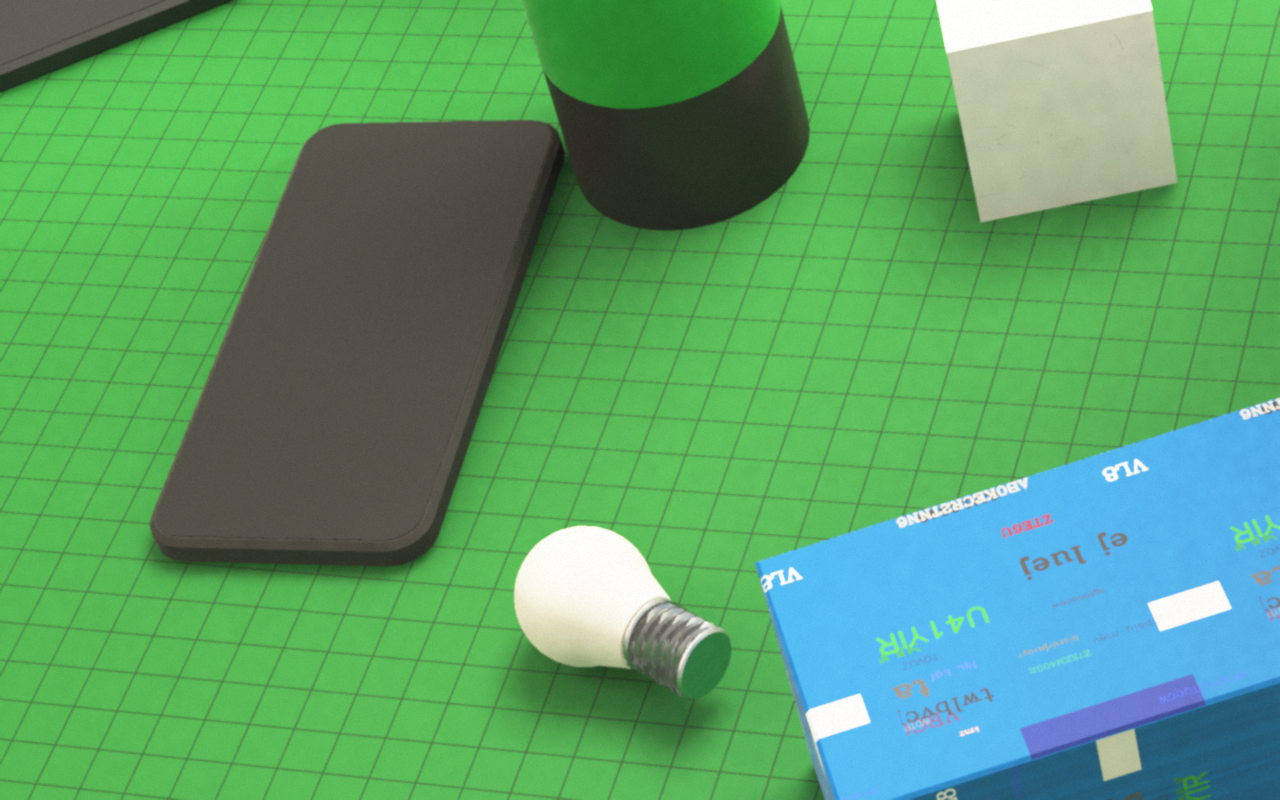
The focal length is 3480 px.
the bulb est. width: 1.0 inches.
lens-to-bulb distance: 28.9 inches.
the bulb len: 1.9 inches.
